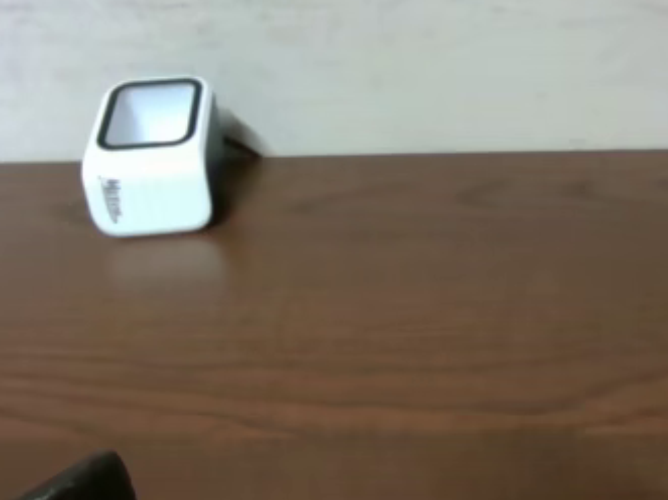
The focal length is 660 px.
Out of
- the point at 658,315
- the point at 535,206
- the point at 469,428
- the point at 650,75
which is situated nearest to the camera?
the point at 469,428

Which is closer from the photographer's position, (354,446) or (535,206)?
(354,446)

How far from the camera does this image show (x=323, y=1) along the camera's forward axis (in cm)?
56.1

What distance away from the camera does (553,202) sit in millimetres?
501

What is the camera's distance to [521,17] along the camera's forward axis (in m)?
0.54

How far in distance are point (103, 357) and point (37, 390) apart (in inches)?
1.42

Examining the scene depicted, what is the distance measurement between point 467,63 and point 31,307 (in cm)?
38.2

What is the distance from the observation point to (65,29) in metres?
0.61

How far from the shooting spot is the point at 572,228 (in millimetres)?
463

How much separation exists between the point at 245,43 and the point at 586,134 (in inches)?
12.38

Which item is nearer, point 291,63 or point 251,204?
point 251,204

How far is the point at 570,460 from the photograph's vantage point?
28.4 cm

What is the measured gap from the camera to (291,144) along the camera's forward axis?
2.077 feet

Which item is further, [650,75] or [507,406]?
[650,75]

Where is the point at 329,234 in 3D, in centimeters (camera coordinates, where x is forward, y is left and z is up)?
(49.6, 0.1, 1.1)

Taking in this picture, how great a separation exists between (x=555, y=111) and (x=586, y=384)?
0.32 metres

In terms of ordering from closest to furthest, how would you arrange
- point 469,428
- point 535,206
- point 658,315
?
point 469,428
point 658,315
point 535,206

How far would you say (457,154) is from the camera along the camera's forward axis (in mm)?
600

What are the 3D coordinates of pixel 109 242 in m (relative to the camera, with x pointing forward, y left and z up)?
(0.526, 0.163, 0.005)

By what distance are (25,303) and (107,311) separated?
0.203 ft

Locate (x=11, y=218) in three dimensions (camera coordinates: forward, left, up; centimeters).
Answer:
(58.0, 25.5, 2.5)

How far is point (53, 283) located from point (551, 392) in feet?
1.12

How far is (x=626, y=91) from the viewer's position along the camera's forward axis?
55.0cm
